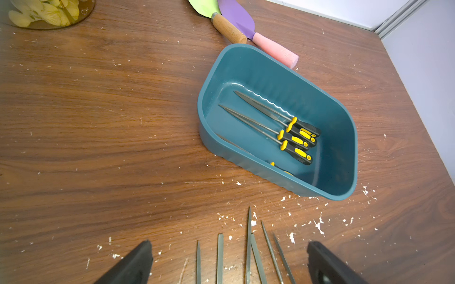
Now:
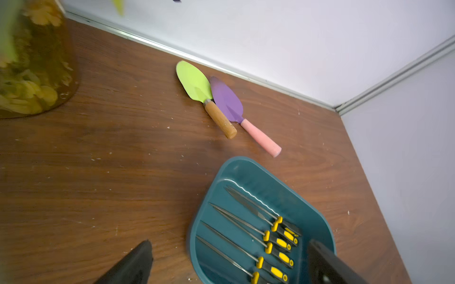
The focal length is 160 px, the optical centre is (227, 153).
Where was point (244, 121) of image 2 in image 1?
[256, 34]
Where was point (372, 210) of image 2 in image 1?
[418, 137]
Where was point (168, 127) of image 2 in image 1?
[178, 41]
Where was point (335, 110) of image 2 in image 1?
[373, 32]
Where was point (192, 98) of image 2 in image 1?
[199, 12]
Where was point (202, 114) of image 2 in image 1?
[211, 31]
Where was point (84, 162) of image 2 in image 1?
[108, 67]
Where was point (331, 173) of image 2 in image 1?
[364, 95]
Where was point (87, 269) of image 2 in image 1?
[121, 143]
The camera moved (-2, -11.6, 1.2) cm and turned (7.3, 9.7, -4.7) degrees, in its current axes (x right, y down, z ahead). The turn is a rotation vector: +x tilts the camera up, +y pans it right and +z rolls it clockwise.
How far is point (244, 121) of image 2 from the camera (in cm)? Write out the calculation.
Same point in image 1: (256, 34)
Lens distortion: small, but non-square pixels can throw off triangulation
Depth ≈ 35.4 cm
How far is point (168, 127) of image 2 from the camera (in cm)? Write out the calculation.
Same point in image 1: (178, 41)
Lens distortion: small, but non-square pixels can throw off triangulation
Depth ≈ 27.7 cm
